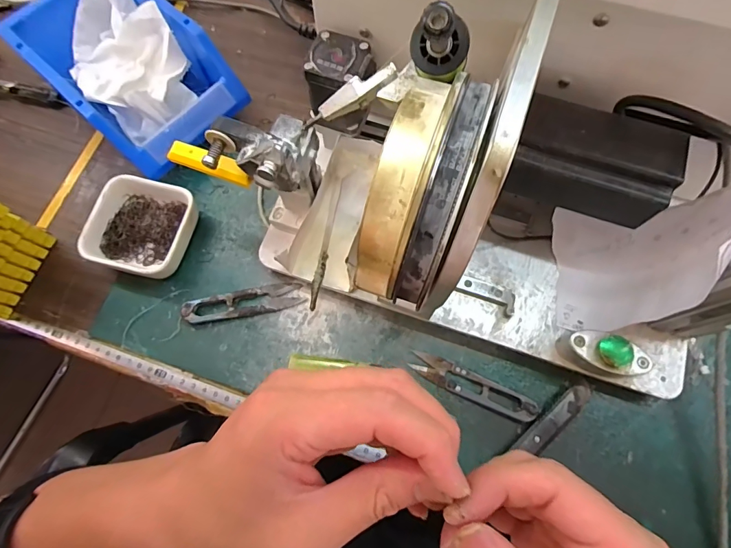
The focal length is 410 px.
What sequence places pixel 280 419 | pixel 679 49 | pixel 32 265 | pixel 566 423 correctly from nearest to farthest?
pixel 280 419, pixel 679 49, pixel 566 423, pixel 32 265

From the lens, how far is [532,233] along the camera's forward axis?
0.350m

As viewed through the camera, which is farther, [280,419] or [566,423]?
[566,423]

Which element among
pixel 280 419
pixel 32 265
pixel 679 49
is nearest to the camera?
pixel 280 419

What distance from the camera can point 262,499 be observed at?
163 mm

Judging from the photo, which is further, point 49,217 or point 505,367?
point 49,217

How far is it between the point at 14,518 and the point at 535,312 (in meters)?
0.366

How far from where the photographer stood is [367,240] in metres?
0.198

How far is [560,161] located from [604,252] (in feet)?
0.382

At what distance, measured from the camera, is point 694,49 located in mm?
269

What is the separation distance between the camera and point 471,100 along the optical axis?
0.178 metres

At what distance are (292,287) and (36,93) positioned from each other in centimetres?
35.0

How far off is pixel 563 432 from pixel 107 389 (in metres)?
1.070

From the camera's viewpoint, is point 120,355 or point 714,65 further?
point 120,355

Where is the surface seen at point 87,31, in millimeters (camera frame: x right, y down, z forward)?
(-268, -234, 399)

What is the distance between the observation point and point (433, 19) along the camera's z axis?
165 millimetres

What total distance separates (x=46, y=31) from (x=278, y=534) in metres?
0.459

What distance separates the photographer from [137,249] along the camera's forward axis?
1.203 feet

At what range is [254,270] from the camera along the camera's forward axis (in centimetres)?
37.0

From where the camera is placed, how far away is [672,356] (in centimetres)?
32.2

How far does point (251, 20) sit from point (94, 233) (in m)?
0.289

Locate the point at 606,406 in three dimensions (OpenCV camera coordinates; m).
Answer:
(0.192, 0.106, 0.331)

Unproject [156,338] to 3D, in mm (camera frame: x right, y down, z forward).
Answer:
(-176, 55, 351)
